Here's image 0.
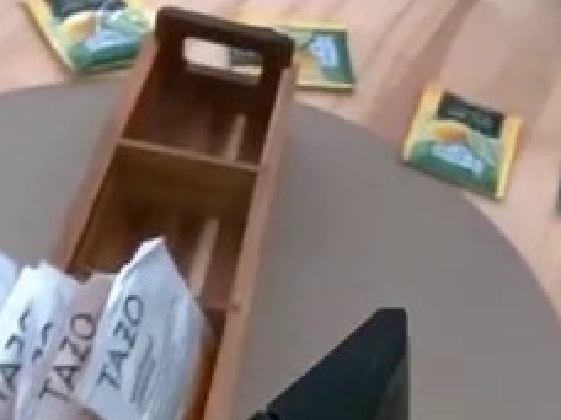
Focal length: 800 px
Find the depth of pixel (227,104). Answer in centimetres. Pixel (227,104) sits about 44.4 cm away.
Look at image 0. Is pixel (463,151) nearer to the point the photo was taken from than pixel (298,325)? No
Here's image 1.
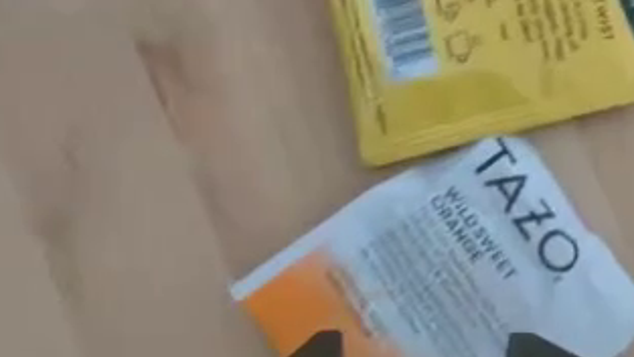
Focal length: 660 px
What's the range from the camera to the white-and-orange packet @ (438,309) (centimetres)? That's 15.6 cm.
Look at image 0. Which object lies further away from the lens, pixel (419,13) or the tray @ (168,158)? That's pixel (419,13).
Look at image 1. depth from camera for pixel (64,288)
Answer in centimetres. The camera is 17.7 cm from pixel (64,288).
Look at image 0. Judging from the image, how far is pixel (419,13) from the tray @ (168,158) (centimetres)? Straight line: 27.0 cm.
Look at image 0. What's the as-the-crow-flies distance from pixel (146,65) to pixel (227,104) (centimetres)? That's roughly 5.3 cm.
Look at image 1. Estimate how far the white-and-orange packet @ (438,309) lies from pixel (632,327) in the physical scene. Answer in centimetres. Just about 4.6 cm.
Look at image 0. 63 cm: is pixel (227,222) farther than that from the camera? No
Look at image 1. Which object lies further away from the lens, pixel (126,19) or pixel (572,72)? Pixel (126,19) is the farther one.
